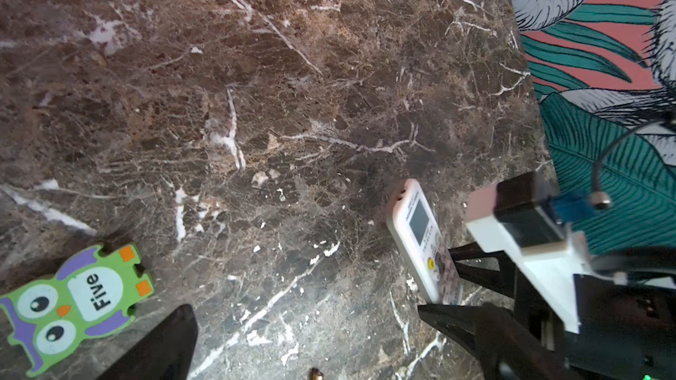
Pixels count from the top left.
Which would survive longer if the image were gradually cropped from the left: the white remote control or the green owl block near (76, 306)? -> the white remote control
Which would survive longer if the image were gradually cropped from the right: the white remote control or the green owl block near (76, 306)? -> the green owl block
